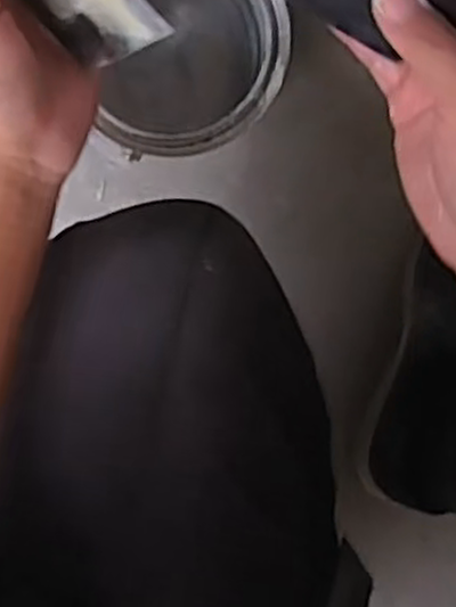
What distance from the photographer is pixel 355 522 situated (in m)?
0.761

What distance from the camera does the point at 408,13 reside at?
33.3cm

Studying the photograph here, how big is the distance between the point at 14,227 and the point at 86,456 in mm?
110

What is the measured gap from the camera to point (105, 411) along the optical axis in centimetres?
40.0

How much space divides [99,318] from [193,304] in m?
0.047

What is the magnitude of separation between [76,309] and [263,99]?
0.673 feet

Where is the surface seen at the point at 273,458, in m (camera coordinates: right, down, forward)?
(0.020, 0.074, 0.432)

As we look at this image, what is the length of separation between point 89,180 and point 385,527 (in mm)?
385

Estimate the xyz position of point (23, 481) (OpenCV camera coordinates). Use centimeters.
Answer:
(-9.9, 8.4, 41.3)

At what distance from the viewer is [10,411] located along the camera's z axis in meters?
0.431

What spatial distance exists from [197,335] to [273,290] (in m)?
0.067

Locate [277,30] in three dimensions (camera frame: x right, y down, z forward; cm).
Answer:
(3.3, -17.7, 53.7)

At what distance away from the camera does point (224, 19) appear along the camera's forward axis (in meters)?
0.663

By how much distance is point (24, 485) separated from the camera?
0.412 meters

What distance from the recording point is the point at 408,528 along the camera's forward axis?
0.773 m

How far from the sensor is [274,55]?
0.541 m

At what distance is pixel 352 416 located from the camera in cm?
76.3
